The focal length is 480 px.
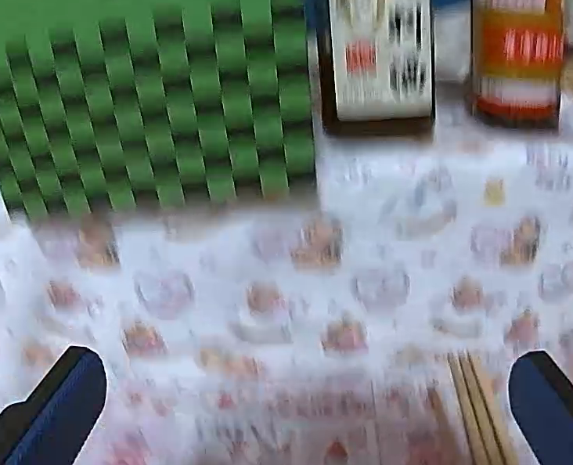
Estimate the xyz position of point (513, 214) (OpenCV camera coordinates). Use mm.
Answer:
(140, -10, 274)

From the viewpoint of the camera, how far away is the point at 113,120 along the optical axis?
0.713 feet

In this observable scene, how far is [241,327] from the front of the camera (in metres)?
0.30

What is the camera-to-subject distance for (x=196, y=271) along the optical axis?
282 mm

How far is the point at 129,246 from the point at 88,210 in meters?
0.04

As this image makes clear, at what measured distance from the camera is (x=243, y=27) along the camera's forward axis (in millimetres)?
199

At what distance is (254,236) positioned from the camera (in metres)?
0.27

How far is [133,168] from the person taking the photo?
230 millimetres

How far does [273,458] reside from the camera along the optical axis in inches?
10.15

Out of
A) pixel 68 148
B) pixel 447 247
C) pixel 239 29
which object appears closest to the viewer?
pixel 239 29

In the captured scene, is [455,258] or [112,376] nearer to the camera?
[455,258]

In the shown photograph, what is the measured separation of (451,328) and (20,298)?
0.957 feet

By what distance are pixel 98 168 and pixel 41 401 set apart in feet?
0.55

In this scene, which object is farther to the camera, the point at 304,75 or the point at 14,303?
the point at 14,303

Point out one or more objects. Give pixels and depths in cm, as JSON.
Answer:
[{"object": "green checked box", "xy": [142, 74], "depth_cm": 20.7}, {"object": "printed tablecloth", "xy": [275, 286], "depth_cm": 29.1}]

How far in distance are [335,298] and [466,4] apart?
210mm

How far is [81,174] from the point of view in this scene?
230 mm

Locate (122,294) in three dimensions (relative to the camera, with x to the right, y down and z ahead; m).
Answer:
(-0.103, 0.039, 0.288)
